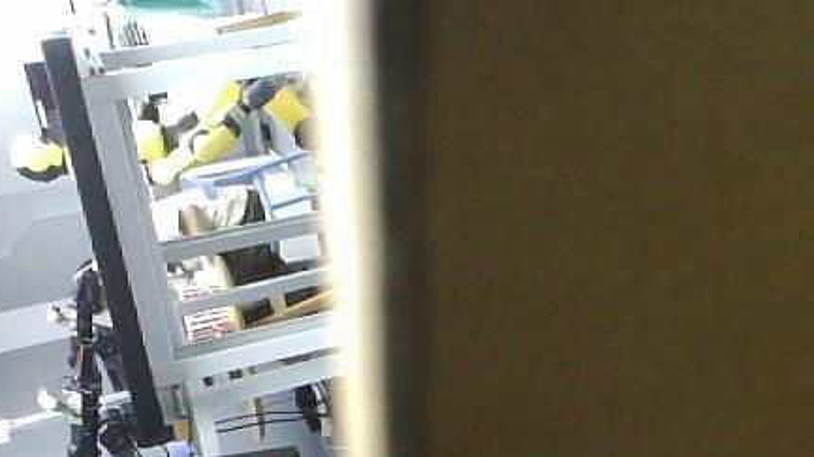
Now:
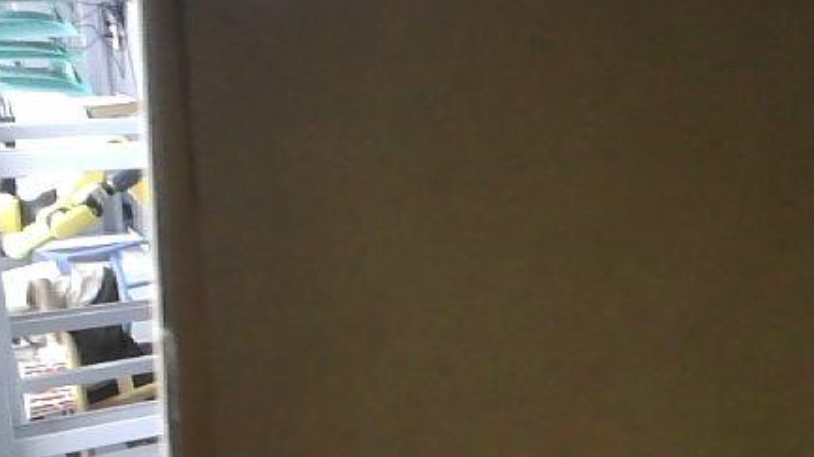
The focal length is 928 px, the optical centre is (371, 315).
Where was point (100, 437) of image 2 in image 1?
[258, 355]
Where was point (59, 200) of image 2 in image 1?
[199, 122]
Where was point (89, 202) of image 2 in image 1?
[227, 122]
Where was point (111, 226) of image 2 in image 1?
[252, 148]
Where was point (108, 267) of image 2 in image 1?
[251, 189]
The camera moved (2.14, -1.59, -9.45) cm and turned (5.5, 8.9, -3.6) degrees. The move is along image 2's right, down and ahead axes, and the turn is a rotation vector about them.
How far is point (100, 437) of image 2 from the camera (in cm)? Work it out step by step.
Same point in image 1: (258, 355)
Lens distortion: small
With the camera's turn undone = (258, 355) rotated by (-5.5, -8.9, 3.6) degrees = (101, 436)
Parallax in x = 101 - 100 = 1 px, too small to triangulate
Estimated depth ≈ 227.7 cm
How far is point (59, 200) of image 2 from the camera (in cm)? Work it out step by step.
Same point in image 1: (199, 122)
Lens distortion: small
With the camera's turn undone = (199, 122) rotated by (-5.5, -8.9, 3.6) degrees = (59, 192)
Parallax in y = 192 - 200 = -8 px, too small to triangulate
Estimated depth ≈ 355.5 cm
